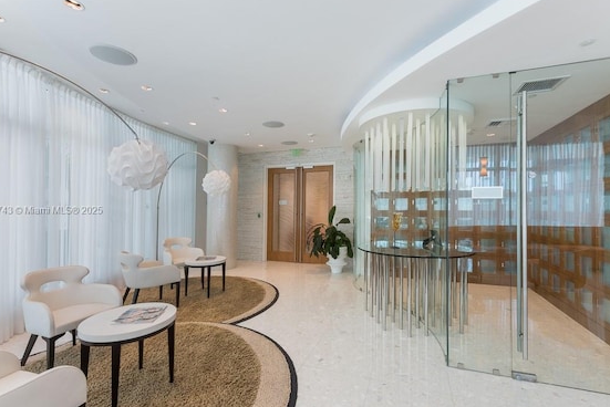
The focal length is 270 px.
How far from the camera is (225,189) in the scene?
5.15 m

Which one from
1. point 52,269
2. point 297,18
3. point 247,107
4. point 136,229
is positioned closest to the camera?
point 297,18

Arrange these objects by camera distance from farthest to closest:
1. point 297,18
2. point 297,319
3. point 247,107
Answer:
1. point 247,107
2. point 297,319
3. point 297,18

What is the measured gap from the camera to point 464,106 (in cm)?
300

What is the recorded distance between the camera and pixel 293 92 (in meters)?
3.69

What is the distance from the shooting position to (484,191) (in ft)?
9.15

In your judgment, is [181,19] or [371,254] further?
[371,254]

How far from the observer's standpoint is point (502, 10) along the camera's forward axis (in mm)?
1795

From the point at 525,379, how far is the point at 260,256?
6074 mm

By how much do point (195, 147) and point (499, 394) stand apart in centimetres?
696

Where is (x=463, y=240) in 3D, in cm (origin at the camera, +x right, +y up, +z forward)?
(191, -45, 323)

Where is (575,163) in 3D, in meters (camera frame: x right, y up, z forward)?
(3.33, 0.49, 3.27)

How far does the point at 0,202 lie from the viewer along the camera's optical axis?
3.06 meters

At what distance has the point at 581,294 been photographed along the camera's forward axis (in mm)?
3183

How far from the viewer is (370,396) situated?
203 cm

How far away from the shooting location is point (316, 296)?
4.47 meters

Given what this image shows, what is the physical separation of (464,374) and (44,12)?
462cm

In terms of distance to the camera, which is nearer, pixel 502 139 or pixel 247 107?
pixel 502 139

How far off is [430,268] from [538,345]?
125 cm

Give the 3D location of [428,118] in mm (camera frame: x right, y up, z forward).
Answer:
(1574, 1066, 3447)

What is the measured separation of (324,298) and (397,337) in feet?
5.10

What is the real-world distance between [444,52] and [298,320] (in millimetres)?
3259

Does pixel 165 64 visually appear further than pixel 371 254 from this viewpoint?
No
